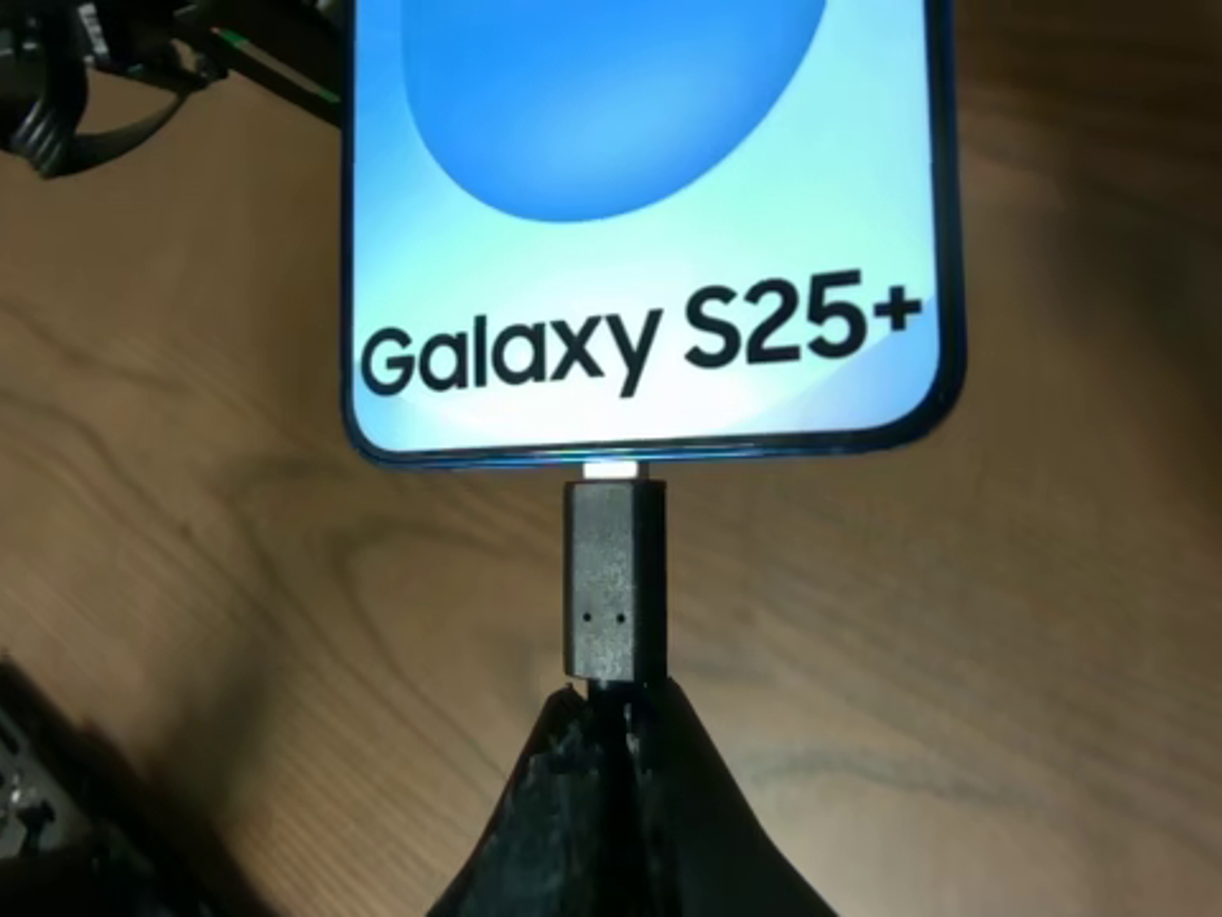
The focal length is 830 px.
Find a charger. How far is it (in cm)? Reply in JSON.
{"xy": [614, 584], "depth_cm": 8.8}
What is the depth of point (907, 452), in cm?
27.5
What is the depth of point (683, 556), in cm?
30.5
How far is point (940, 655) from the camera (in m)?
0.256
